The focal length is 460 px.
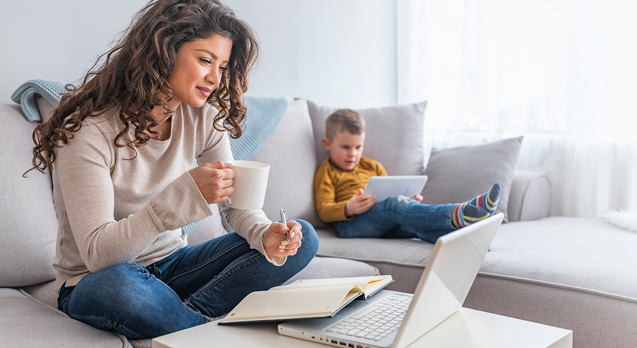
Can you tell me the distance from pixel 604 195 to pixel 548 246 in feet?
2.84

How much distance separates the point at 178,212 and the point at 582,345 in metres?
0.97

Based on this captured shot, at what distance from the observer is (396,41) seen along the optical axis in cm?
284

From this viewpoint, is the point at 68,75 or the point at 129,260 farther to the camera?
the point at 68,75

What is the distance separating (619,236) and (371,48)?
5.53 feet

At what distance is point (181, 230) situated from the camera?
1285 mm

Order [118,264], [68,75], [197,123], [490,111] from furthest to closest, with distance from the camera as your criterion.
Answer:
[490,111] > [68,75] > [197,123] > [118,264]

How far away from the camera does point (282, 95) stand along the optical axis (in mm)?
2330

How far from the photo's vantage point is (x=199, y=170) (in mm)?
883

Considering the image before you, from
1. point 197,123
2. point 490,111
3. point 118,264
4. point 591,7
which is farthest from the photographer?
point 490,111

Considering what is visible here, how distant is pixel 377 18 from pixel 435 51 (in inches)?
16.3

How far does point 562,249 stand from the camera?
4.61 feet

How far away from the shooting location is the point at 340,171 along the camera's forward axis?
6.40ft

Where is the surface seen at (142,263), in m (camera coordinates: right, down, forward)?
(-0.42, 0.21, 1.11)

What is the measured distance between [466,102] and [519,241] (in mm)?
1123

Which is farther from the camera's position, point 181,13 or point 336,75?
point 336,75

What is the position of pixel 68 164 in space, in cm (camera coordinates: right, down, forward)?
(-49, -2, 91)

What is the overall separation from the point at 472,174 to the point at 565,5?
3.06ft

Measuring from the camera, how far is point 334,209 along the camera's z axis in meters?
1.80

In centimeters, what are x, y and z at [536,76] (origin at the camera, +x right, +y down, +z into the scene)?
(104, -46, 221)

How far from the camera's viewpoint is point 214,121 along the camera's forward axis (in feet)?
3.91

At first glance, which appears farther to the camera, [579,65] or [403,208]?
[579,65]

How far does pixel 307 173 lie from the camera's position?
1905 millimetres
